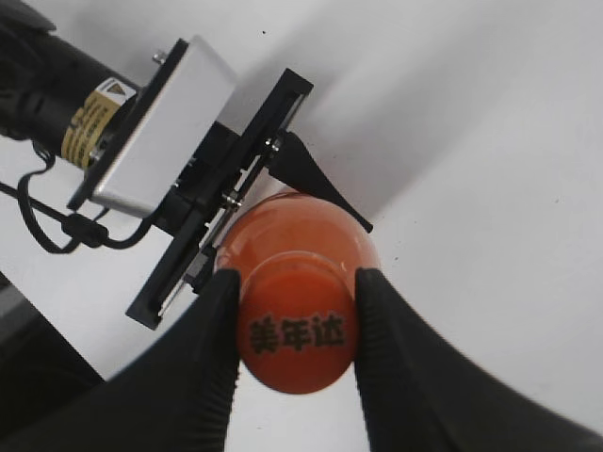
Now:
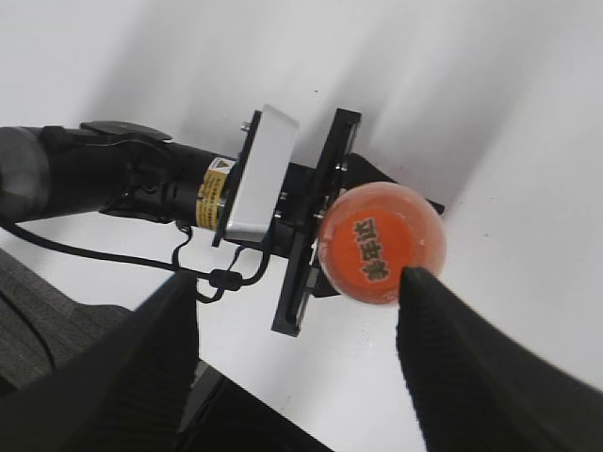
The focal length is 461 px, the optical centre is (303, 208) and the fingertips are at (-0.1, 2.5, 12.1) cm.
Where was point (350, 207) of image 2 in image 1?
[275, 225]
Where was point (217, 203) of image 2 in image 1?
[95, 141]
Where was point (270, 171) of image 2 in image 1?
[182, 135]
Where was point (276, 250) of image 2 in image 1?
[161, 222]
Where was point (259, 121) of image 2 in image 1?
[182, 57]
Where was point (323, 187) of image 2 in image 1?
[244, 163]
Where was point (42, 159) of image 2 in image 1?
out of view
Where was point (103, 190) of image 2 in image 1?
out of view
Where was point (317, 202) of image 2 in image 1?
[231, 179]
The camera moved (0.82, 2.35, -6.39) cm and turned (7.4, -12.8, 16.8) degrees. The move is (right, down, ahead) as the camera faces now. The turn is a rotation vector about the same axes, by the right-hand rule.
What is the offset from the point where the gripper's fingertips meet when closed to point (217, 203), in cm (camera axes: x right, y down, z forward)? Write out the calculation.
Match in image 1: (95, 141)
Lens distortion: small
With the camera's turn undone = (95, 141) rotated by (-7.4, 12.8, -16.8) degrees = (207, 247)
Shift in y = 247 − 203 = 44 px
Pixels from centre = 247 − 208 = 39 px
Depth = (focal length × move down − pixels from centre × move ahead) / shift = (461 × 2.35 − 39 × (-6.39)) / 44 = (1083.35 − (-249.21)) / 44 = 1332.56 / 44 = 30.3 cm
Right of the camera = (x − centre x) × depth / focal length = (217 − 303) × 30.3 / 461 = -5.7 cm
Down from the camera = (y − centre y) × depth / focal length = (203 − 208) × 30.3 / 461 = -0.3 cm
From the fingertips = (right, down, depth) − fingertips = (-5.7, -0.3, 30.3) − (-0.1, 2.5, 12.1) = (-5.6, -2.8, 18.2) cm
Between the fingers? no
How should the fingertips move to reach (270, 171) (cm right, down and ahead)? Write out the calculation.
Match in image 1: (182, 135)
Lens distortion: small
With the camera's turn undone = (182, 135) rotated by (-7.4, 12.8, -16.8) degrees = (280, 218)
Shift in y = 218 − 171 = 47 px
Pixels from centre = 218 − 208 = 10 px
Depth = (focal length × move down − pixels from centre × move ahead) / shift = (461 × 2.35 − 10 × (-6.39)) / 47 = (1083.35 − (-63.9)) / 47 = 1147.25 / 47 = 24.4 cm
Right of the camera = (x − centre x) × depth / focal length = (270 − 303) × 24.4 / 461 = -1.7 cm
Down from the camera = (y − centre y) × depth / focal length = (171 − 208) × 24.4 / 461 = -2.0 cm
From the fingertips = (right, down, depth) − fingertips = (-1.7, -2.0, 24.4) − (-0.1, 2.5, 12.1) = (-1.6, -4.5, 12.3) cm
Between the fingers? no
